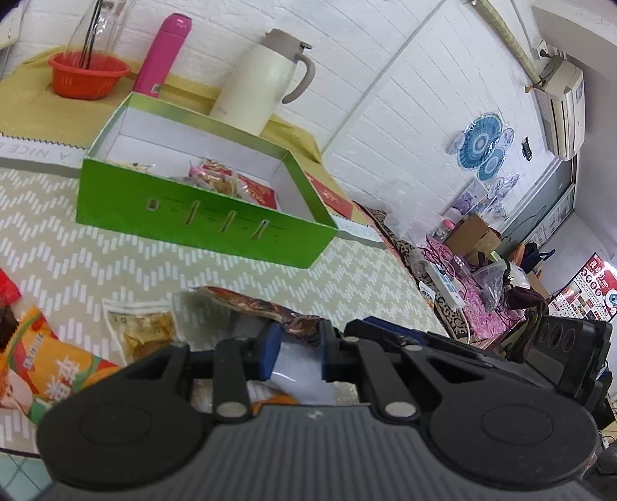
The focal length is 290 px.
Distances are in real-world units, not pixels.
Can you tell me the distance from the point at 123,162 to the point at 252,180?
0.659 ft

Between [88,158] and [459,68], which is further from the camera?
[459,68]

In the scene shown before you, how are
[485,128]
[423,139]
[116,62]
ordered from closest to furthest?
[116,62] → [423,139] → [485,128]

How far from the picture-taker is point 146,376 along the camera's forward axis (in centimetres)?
7.4

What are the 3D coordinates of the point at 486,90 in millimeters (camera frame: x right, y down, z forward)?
(673, -663, 863)

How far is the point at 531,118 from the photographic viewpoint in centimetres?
108.6

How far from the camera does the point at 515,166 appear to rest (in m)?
1.369

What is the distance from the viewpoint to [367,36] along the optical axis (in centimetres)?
58.8

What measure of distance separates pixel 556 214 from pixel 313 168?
316.8cm

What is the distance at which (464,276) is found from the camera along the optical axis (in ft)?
3.867

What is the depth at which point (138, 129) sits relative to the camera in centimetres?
32.1

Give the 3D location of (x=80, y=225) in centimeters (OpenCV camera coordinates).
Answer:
(-21.2, -2.7, 19.0)

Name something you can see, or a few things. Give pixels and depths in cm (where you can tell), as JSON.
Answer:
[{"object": "cream jug", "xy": [262, 85], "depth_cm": 50.1}, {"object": "pink bottle", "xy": [164, 54], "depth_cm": 38.5}, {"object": "orange snack bag", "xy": [46, 370]}, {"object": "clear yellow packet", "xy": [143, 328]}, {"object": "dark red snack packet", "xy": [255, 303]}, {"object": "green box", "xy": [201, 216], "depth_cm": 24.4}]

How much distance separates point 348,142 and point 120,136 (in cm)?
67.1

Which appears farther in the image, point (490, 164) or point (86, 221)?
point (490, 164)

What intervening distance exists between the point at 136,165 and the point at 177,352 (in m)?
0.283

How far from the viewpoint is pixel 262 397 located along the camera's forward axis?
0.197 metres

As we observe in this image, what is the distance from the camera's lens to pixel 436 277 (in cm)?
88.8
